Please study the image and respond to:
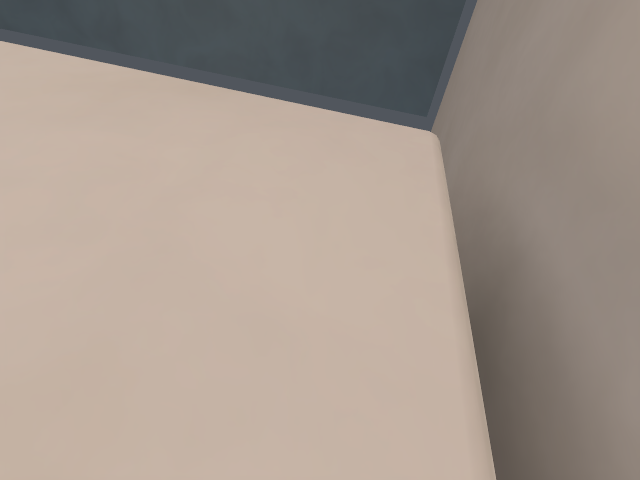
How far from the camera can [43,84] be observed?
0.26 meters

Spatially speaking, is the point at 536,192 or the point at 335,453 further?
the point at 536,192

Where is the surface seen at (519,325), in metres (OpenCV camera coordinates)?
(0.181, 0.078, 0.311)

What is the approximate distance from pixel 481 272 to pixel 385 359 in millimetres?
348

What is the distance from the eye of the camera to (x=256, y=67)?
10.244 ft

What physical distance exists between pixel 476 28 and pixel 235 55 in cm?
285.8

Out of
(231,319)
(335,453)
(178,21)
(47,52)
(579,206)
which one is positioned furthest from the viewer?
(178,21)

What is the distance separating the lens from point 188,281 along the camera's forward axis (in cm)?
13.4

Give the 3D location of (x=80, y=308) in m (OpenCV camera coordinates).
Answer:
(-0.083, 0.024, 0.119)

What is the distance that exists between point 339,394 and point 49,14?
14.959 feet

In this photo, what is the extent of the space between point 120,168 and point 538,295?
32.6 cm

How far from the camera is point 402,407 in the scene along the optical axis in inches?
4.23

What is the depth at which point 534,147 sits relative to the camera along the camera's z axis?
0.36 m

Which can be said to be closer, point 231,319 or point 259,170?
point 231,319

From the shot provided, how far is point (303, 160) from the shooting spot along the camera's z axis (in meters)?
0.22

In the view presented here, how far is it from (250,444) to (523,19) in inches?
24.27

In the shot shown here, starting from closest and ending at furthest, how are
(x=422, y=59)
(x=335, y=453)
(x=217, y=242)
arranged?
(x=335, y=453), (x=217, y=242), (x=422, y=59)

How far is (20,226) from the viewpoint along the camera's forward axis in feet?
0.47

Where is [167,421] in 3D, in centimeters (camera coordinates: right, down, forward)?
(-4.2, 5.1, 9.5)

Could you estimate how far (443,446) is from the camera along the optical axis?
0.10 metres

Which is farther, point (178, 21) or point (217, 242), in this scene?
point (178, 21)

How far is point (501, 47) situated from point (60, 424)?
685 mm

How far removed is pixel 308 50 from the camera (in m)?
2.95
